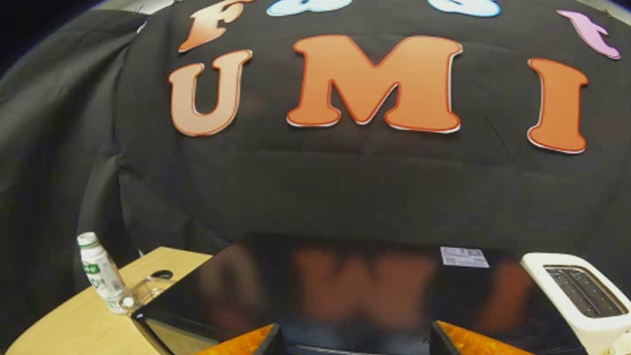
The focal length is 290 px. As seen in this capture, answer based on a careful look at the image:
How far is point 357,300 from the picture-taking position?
0.704ft

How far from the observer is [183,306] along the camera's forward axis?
7.86 inches

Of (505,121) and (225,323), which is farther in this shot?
(505,121)

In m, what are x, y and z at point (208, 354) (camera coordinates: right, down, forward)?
(-0.053, 0.087, 0.100)

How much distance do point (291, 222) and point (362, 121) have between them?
31.7 cm

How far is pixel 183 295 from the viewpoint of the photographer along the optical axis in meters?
0.216

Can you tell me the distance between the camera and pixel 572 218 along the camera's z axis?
458 mm

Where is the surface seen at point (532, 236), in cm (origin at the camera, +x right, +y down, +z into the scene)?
(48.6, 13.0, 49.7)

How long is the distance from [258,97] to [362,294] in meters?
0.582

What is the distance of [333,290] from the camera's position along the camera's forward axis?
0.232 metres

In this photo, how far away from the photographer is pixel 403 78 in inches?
21.54

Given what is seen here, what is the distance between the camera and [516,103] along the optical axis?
0.484 metres

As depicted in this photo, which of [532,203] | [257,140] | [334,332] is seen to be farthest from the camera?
[257,140]

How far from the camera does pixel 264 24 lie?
2.015ft

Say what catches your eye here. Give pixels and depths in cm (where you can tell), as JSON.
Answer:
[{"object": "white slot toaster", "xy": [587, 303]}, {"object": "small plastic bottle", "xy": [98, 271]}, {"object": "toaster oven", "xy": [351, 288], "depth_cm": 23.4}, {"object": "pale wooden table", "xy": [71, 346]}]

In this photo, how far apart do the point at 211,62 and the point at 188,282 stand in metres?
0.665

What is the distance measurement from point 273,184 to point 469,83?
1.681ft
